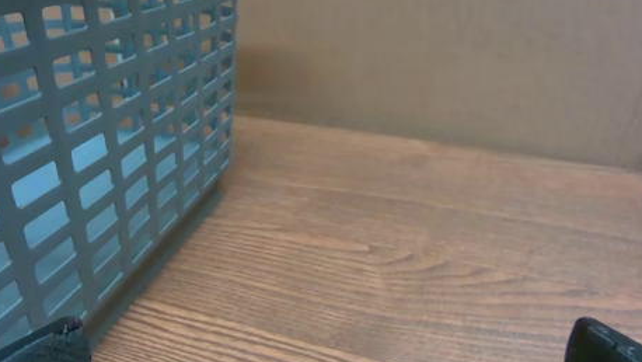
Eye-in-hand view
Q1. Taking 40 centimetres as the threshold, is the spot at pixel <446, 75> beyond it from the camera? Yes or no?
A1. yes

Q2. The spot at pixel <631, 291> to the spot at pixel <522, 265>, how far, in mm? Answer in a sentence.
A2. The straight-line distance between the spot at pixel <631, 291> and the spot at pixel <522, 265> is 84 millimetres.

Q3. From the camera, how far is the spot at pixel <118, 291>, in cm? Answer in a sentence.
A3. Seen from the camera, the spot at pixel <118, 291> lies at a depth of 30.9 centimetres.

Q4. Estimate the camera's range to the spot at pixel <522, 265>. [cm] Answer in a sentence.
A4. Relative to the camera, the spot at pixel <522, 265> sits at a depth of 39.4 centimetres.

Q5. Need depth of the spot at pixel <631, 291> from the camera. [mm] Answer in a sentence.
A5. From the viewpoint of this photo, the spot at pixel <631, 291> is 369 millimetres away.

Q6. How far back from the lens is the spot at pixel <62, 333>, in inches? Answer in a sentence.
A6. The camera is separated from the spot at pixel <62, 333> by 3.4 inches.

